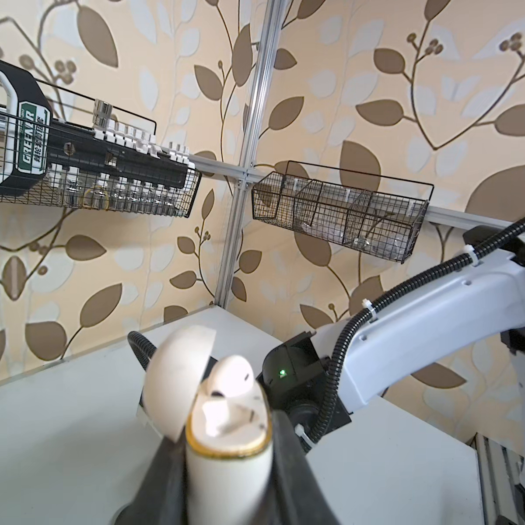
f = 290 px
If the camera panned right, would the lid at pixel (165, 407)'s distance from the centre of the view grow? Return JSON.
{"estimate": "yes"}
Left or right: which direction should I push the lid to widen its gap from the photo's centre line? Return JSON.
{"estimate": "left"}
